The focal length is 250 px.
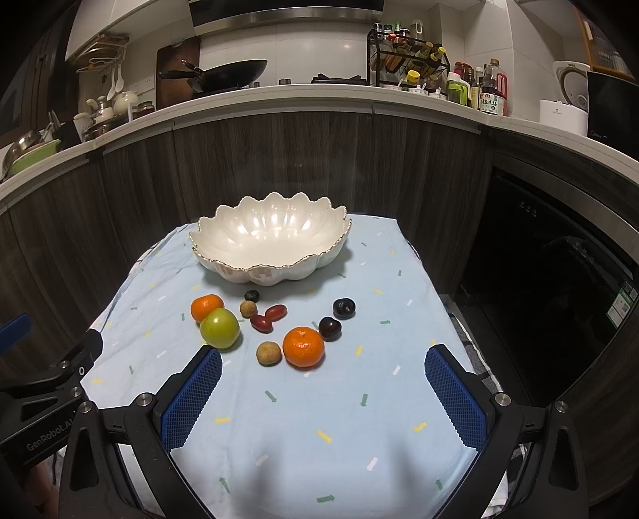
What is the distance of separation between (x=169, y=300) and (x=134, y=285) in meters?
0.106

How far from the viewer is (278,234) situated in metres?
0.503

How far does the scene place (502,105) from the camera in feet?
1.670

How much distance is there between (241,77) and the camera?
648 millimetres

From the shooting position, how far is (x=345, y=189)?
0.693 m

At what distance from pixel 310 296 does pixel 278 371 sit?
132mm

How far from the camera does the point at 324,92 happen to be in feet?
1.658

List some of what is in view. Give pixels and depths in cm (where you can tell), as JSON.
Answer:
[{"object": "light blue cloth", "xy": [320, 419], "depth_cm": 20.8}, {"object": "wok", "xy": [224, 74], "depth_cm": 60.3}, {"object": "spice rack", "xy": [407, 64]}, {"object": "white scalloped bowl", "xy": [272, 244], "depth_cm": 47.1}, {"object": "green apple", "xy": [220, 328], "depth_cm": 25.7}, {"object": "blueberry", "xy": [252, 296], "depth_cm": 34.2}]

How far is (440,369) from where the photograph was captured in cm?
8.9

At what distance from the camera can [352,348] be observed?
280mm

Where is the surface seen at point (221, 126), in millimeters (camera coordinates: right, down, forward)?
(-287, -419, 563)

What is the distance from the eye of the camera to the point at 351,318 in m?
0.319

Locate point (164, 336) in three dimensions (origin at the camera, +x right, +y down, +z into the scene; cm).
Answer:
(-21.8, 8.4, 27.9)

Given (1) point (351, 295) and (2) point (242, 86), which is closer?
(1) point (351, 295)

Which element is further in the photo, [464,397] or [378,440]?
[378,440]

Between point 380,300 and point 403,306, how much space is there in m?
0.034

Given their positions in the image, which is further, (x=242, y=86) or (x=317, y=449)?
(x=242, y=86)

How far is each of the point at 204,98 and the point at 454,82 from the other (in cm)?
89.1
